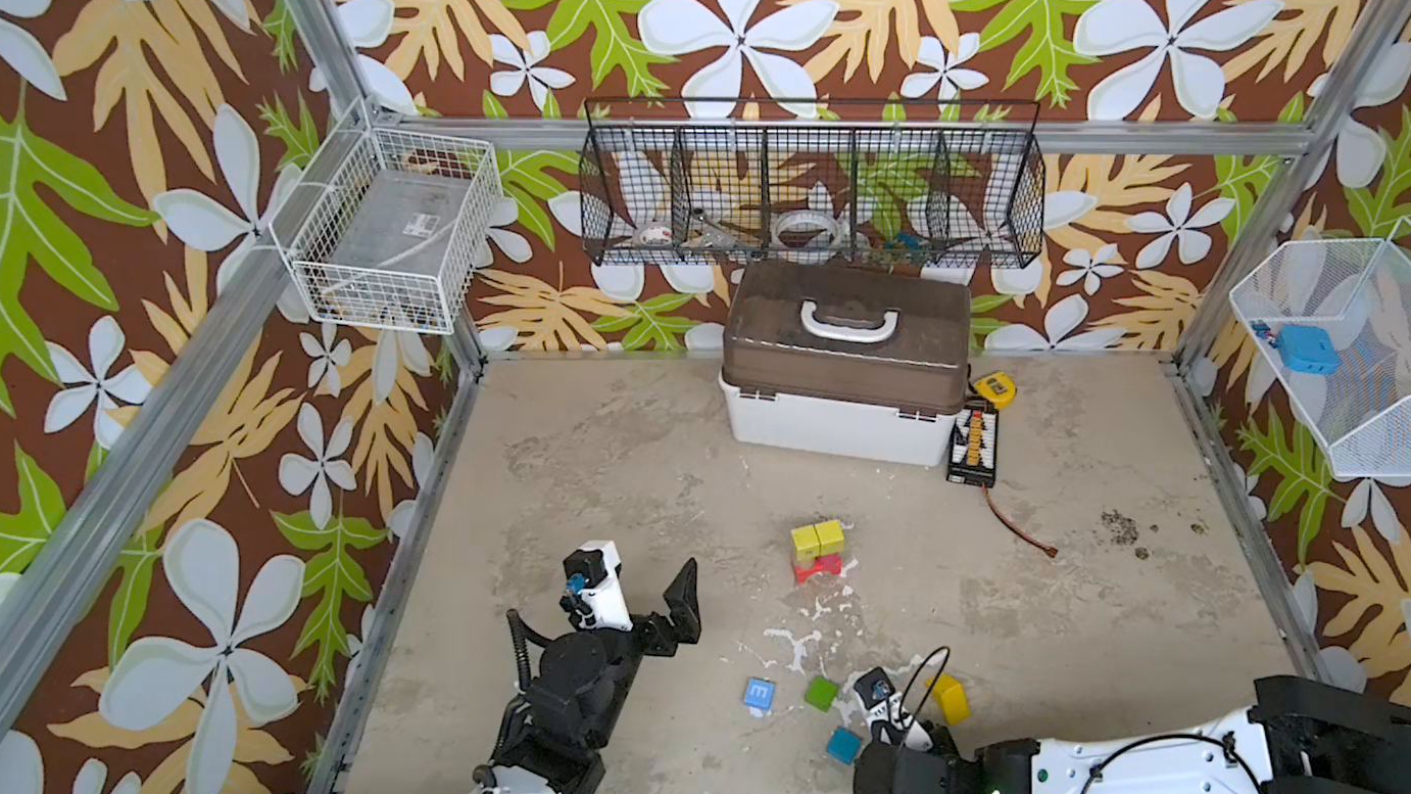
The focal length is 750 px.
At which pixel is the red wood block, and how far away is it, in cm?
(822, 563), 94.9 cm
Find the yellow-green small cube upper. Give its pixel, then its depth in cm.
(830, 535), 91.9 cm
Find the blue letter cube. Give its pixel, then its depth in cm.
(759, 691), 86.9 cm
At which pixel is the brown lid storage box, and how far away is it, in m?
(861, 363), 0.935 m
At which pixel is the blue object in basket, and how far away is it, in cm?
(1307, 348), 86.9 cm
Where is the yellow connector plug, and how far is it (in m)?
(996, 387), 1.160 m
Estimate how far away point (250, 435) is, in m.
0.75
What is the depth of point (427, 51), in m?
0.89
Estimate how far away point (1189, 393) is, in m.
1.25
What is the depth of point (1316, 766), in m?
0.50
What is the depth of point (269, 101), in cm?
78.3
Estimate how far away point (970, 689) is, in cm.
88.9
